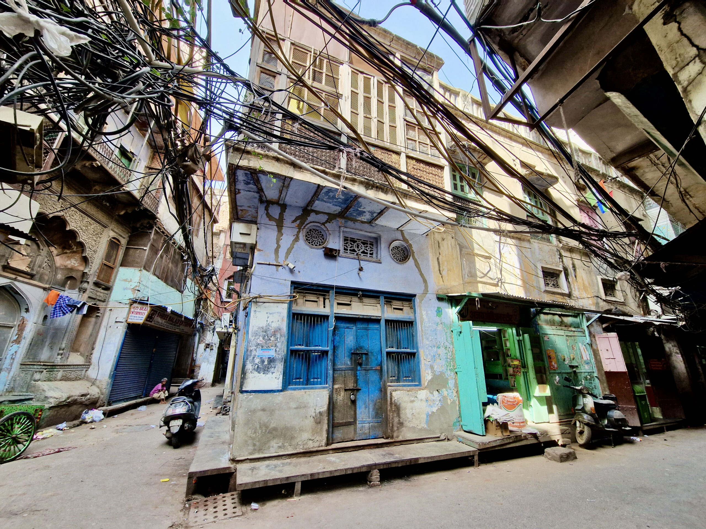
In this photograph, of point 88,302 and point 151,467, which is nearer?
point 151,467

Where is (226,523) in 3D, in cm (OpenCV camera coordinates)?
(-149, 305, 340)

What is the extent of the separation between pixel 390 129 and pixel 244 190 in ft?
12.7

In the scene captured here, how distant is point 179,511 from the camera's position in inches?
145

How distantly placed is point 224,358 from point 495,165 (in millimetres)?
21937

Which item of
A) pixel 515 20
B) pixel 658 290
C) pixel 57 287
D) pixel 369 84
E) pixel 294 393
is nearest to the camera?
pixel 515 20

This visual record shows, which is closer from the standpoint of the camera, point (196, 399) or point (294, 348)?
point (294, 348)

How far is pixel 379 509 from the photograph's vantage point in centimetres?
365

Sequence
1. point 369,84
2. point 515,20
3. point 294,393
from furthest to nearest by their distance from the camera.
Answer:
point 369,84, point 294,393, point 515,20

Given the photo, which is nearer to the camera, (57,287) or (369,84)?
(369,84)

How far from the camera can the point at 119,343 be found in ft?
34.0

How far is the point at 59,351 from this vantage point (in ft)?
28.8

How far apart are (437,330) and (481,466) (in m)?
2.58

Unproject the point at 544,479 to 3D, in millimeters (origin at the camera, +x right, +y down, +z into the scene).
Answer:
(3062, 3442, 4625)

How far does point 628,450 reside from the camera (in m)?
6.35

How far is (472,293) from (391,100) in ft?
17.1

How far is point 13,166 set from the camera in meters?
2.82

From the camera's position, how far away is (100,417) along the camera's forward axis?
8.87 m

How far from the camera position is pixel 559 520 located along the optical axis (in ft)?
11.1

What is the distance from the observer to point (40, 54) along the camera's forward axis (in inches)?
82.4

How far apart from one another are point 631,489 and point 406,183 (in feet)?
18.4

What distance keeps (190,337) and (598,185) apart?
19.9 metres

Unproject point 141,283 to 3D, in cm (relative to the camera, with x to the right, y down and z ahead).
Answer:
(-823, 75, 1123)
